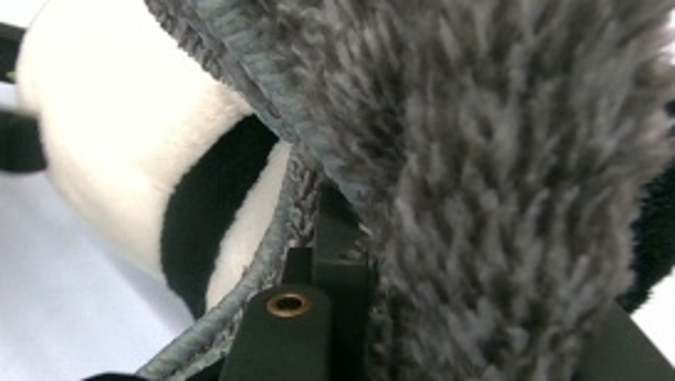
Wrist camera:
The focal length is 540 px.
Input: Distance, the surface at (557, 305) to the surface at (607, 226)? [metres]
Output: 0.011 meters.
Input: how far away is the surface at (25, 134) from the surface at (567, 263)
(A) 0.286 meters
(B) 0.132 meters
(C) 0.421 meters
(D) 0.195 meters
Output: (D) 0.195 meters
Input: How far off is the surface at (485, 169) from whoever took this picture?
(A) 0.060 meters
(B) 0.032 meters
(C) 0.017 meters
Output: (A) 0.060 meters
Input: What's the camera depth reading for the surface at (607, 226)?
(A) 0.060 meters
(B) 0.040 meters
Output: (A) 0.060 meters
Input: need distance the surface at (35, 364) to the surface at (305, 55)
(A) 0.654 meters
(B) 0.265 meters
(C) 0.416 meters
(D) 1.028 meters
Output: (B) 0.265 meters
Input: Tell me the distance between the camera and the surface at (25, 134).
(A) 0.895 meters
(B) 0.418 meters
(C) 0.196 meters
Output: (C) 0.196 meters
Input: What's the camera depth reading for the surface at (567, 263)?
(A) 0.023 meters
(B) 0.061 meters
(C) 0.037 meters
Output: (B) 0.061 meters
